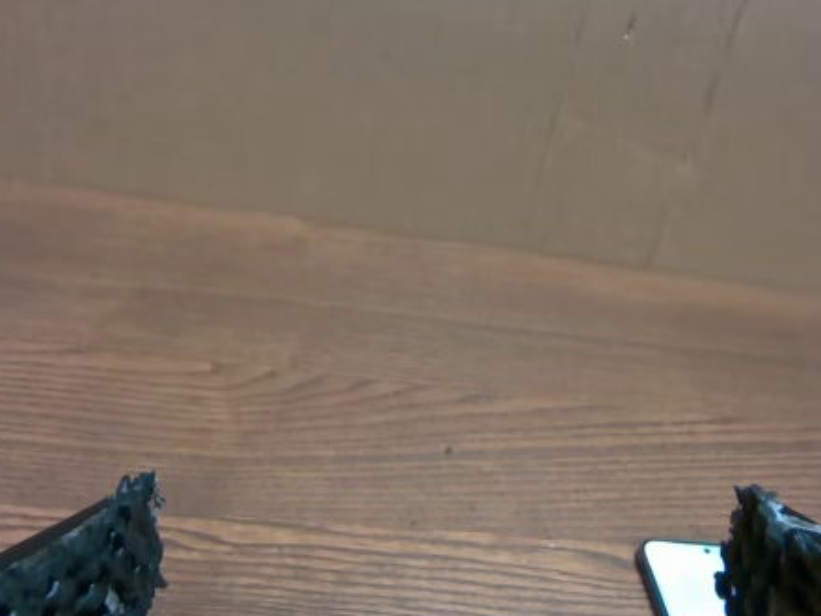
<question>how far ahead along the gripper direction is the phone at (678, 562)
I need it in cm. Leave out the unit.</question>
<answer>15.0</answer>
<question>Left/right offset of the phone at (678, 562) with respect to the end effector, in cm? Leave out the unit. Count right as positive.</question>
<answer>+11.8</answer>
